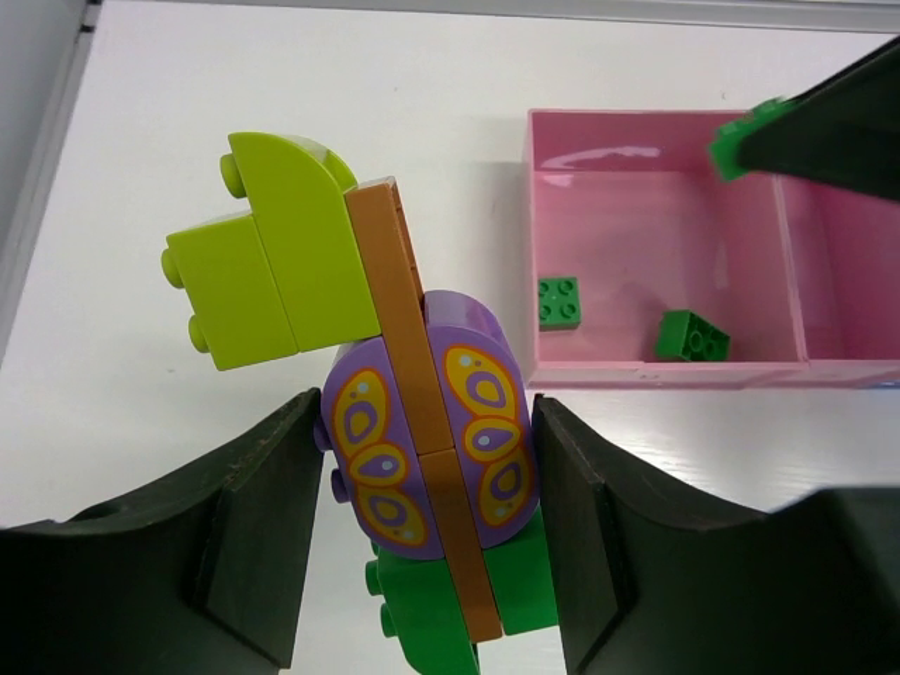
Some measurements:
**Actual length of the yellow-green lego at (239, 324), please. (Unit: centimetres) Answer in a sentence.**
It's 3.1 cm long.

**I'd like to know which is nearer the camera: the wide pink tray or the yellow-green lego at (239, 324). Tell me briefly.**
Looks like the yellow-green lego.

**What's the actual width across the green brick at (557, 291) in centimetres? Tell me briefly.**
Approximately 2.6 cm.

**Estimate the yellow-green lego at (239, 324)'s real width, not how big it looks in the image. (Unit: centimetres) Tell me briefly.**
Approximately 1.9 cm.

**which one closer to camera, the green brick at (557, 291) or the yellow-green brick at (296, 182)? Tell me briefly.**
The yellow-green brick, by the look of it.

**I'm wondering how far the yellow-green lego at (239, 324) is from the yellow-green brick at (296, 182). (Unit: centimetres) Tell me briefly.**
Roughly 3.4 cm.

